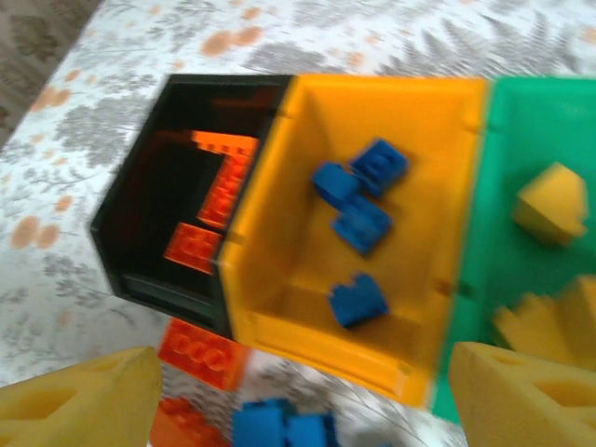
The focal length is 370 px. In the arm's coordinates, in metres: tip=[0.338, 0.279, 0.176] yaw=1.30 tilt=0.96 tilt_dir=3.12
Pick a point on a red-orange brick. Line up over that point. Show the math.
Red-orange brick: at (199, 353)
Spot straight below the gripper: (379, 385)
Gap right in the image ≈ -0.126 m
Gap up in the image ≈ 0.025 m
Image right, in the arm's axes = (cos(yaw), sin(yaw)) = (cos(1.30), sin(1.30)) = (0.267, 0.964)
Image up, in the arm's axes = (-sin(yaw), cos(yaw)) = (-0.964, 0.267)
Move = gap right × image right + gap up × image up = -0.126 × (0.267, 0.964) + 0.025 × (-0.964, 0.267) = (-0.058, -0.115) m
Target = tip + move = (0.338, 0.279) + (-0.058, -0.115) = (0.280, 0.164) m
Distance to move = √((-0.058)² + (-0.115)²) = 0.129 m
Lined up to begin with (within 0.02 m)? 0.129 ≥ 0.02, so no
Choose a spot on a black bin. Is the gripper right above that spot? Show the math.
Black bin: at (154, 199)
Spot straight below the gripper: (379, 385)
Gap right in the image ≈ -0.166 m
Gap up in the image ≈ 0.144 m
Image right, in the arm's axes = (cos(yaw), sin(yaw)) = (cos(1.30), sin(1.30)) = (0.267, 0.964)
Image up, in the arm's axes = (-sin(yaw), cos(yaw)) = (-0.964, 0.267)
Move = gap right × image right + gap up × image up = -0.166 × (0.267, 0.964) + 0.144 × (-0.964, 0.267) = (-0.183, -0.122) m
Target = tip + move = (0.338, 0.279) + (-0.183, -0.122) = (0.155, 0.157) m
Distance to move = √((-0.183)² + (-0.122)²) = 0.220 m
Lined up (within 0.02 m)? 0.220 ≥ 0.02, so no
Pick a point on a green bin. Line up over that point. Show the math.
Green bin: at (521, 121)
Spot straight below the gripper: (379, 385)
Gap right in the image ≈ 0.101 m
Gap up in the image ≈ 0.135 m
Image right, in the arm's axes = (cos(yaw), sin(yaw)) = (cos(1.30), sin(1.30)) = (0.267, 0.964)
Image up, in the arm's axes = (-sin(yaw), cos(yaw)) = (-0.964, 0.267)
Move = gap right × image right + gap up × image up = 0.101 × (0.267, 0.964) + 0.135 × (-0.964, 0.267) = (-0.103, 0.133) m
Target = tip + move = (0.338, 0.279) + (-0.103, 0.133) = (0.235, 0.412) m
Distance to move = √((-0.103)² + 0.133²) = 0.168 m
Lined up to begin with (within 0.02 m)? 0.168 ≥ 0.02, so no
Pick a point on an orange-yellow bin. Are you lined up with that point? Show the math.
Orange-yellow bin: at (307, 327)
Spot straight below the gripper: (379, 385)
Gap right in the image ≈ -0.037 m
Gap up in the image ≈ 0.033 m
Image right, in the arm's axes = (cos(yaw), sin(yaw)) = (cos(1.30), sin(1.30)) = (0.267, 0.964)
Image up, in the arm's axes = (-sin(yaw), cos(yaw)) = (-0.964, 0.267)
Move = gap right × image right + gap up × image up = -0.037 × (0.267, 0.964) + 0.033 × (-0.964, 0.267) = (-0.042, -0.027) m
Target = tip + move = (0.338, 0.279) + (-0.042, -0.027) = (0.296, 0.252) m
Distance to move = √((-0.042)² + (-0.027)²) = 0.050 m
Lined up (within 0.02 m)? 0.050 ≥ 0.02, so no
